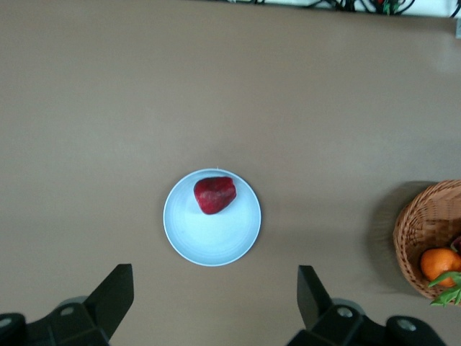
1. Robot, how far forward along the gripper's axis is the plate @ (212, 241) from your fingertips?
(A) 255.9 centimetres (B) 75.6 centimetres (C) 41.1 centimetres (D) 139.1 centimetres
(C)
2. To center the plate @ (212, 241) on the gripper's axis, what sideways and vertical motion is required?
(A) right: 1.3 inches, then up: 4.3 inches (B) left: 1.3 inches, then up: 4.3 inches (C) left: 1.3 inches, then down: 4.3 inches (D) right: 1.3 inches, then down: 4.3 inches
(C)
